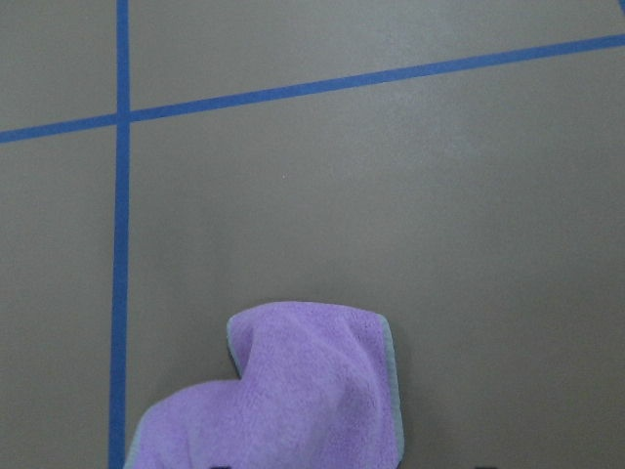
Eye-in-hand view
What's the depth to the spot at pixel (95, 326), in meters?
0.293m.

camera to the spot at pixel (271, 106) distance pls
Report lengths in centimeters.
33.5cm.

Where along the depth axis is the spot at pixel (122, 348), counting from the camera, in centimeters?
28.7cm.

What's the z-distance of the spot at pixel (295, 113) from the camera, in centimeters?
33.2cm.

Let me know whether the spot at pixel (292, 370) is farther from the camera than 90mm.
Yes.

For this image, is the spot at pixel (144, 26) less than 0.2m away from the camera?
No.

